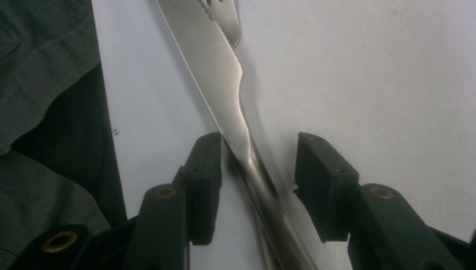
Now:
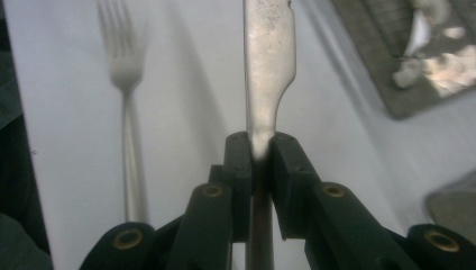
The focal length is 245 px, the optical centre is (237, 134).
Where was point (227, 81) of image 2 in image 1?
[398, 54]
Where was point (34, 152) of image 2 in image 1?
[116, 131]
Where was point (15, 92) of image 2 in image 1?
[86, 38]
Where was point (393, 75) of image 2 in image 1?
out of view
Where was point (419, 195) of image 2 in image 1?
out of view
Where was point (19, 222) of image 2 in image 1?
[92, 193]
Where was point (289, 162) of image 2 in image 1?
on the gripper
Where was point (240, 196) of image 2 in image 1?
on the gripper
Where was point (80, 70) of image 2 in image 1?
hidden
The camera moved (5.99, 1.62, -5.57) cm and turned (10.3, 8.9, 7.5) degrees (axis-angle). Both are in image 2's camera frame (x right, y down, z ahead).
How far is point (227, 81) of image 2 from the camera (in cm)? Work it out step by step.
Match in image 1: (398, 54)
Lens distortion: small
Corrected for the turn = (398, 54) rotated by (-10.3, -8.9, -7.5) degrees = (335, 89)
Disparity in x = 335 - 227 = 108 px
Pixels from centre = 335 - 237 = 98 px
Depth = (focal length · move right - pixels from centre · move ahead) / disparity = (245 · 5.99 - 98 · (-5.57)) / 108 = (1467.55 - (-545.86)) / 108 = 2013.41 / 108 = 18.6 cm
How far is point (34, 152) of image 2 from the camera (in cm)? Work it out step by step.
Match in image 1: (116, 131)
Lens distortion: small
Corrected for the turn = (116, 131) rotated by (-10.3, -8.9, -7.5) degrees = (65, 198)
Disparity in y = 198 - 152 = 46 px
Pixels from centre = 198 - 134 = 64 px
Depth = (focal length · move down - pixels from centre · move ahead) / disparity = (245 · 1.62 - 64 · (-5.57)) / 46 = (396.9 - (-356.48)) / 46 = 753.38 / 46 = 16.4 cm
